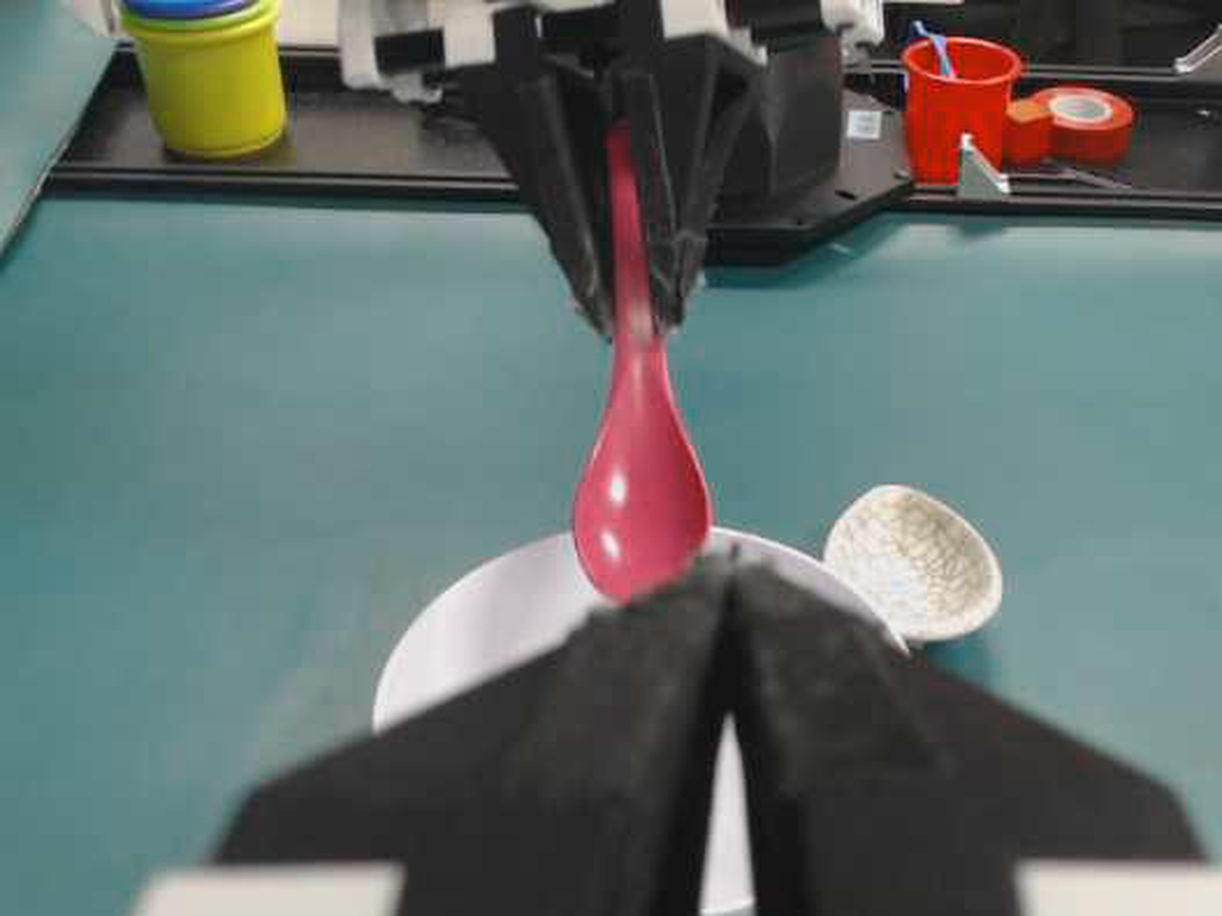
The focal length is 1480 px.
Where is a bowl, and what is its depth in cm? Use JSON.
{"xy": [476, 652], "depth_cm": 43.2}
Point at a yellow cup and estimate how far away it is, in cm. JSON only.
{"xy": [212, 77], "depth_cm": 76.4}
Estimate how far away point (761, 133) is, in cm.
70.7
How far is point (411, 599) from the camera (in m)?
0.523
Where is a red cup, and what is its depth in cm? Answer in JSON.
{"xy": [963, 105], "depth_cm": 77.3}
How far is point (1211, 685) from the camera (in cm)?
50.3
